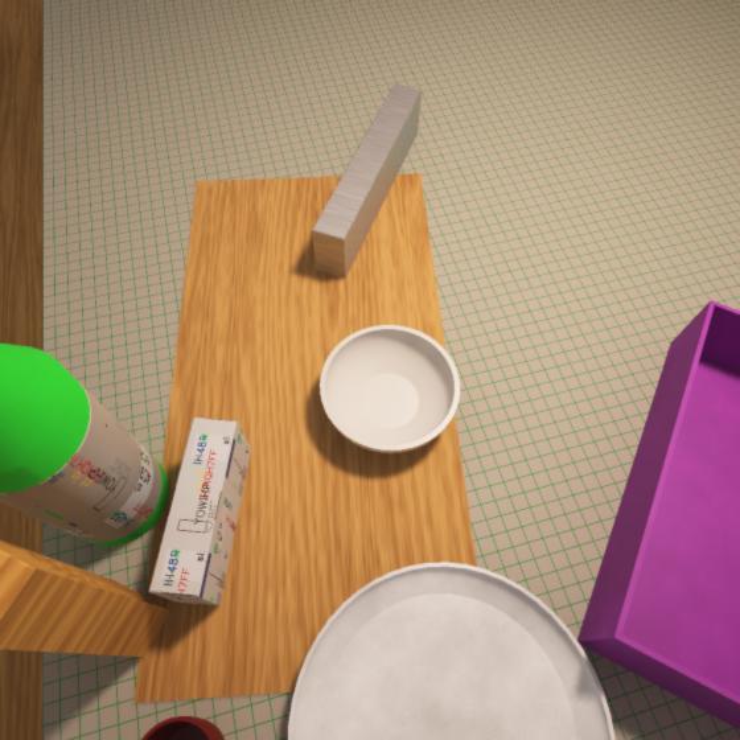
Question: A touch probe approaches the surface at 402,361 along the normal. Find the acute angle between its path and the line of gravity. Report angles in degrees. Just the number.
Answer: 33

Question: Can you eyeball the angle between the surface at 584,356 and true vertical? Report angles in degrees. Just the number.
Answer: 90

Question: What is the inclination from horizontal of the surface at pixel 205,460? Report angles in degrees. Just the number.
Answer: 0

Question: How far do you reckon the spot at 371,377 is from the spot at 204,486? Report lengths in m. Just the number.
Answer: 0.153

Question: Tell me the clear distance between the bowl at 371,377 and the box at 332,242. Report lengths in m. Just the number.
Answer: 0.072

